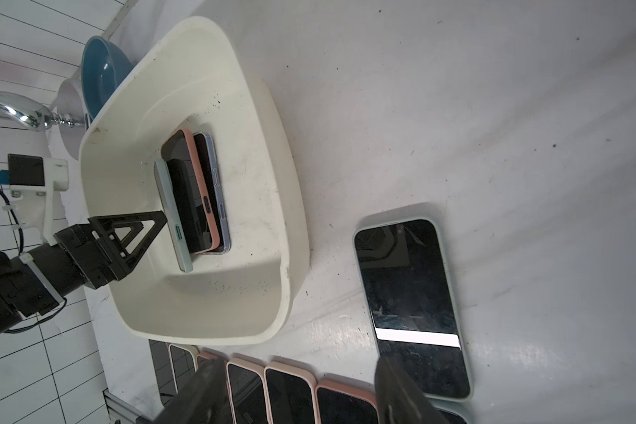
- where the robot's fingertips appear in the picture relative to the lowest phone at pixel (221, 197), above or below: below
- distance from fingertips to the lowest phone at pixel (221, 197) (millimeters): 273
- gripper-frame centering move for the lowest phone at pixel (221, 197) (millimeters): left 106 and down 27
